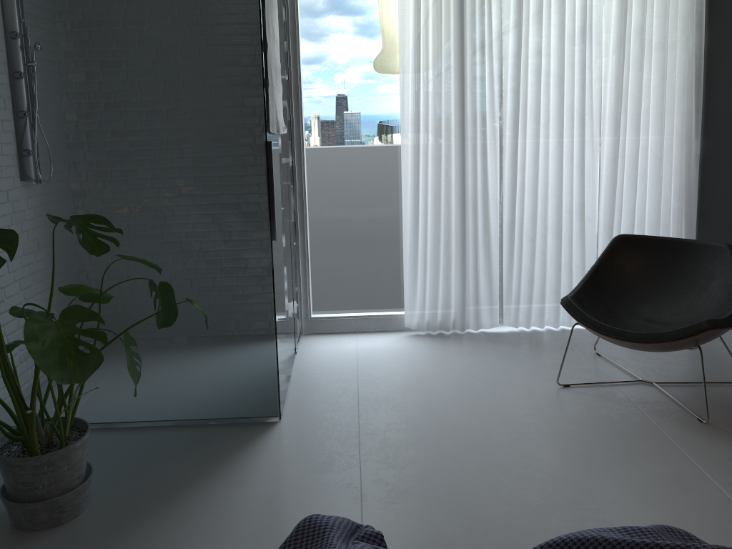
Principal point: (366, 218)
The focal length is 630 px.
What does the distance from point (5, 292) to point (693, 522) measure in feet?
9.29

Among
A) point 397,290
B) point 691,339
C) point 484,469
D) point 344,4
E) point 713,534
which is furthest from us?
point 397,290

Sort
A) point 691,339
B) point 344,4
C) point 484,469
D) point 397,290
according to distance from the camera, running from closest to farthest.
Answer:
point 484,469
point 691,339
point 344,4
point 397,290

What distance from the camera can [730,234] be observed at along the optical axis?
3.61 m

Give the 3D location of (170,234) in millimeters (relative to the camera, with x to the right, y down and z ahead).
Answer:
(-851, 73, 2749)

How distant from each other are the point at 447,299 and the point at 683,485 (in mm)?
1854

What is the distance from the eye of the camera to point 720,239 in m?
3.70

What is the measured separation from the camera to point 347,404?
304 centimetres

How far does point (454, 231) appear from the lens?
3.96 meters

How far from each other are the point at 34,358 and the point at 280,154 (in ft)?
5.75

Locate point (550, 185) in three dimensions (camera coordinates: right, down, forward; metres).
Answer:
(1.15, -0.20, 3.94)

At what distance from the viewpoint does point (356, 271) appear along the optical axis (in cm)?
408

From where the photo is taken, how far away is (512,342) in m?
3.81

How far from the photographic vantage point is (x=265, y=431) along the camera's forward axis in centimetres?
279

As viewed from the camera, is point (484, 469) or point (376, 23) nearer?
point (484, 469)

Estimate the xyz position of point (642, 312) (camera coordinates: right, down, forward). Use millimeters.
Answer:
(1430, 486, 3268)

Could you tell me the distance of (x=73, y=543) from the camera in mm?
2068

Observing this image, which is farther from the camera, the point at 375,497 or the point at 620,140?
the point at 620,140

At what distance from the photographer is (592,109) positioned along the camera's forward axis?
3818mm

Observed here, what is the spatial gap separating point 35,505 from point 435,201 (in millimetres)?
2572

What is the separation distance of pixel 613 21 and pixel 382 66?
142cm

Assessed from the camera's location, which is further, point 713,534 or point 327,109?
point 327,109

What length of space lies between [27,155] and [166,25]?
0.82 metres
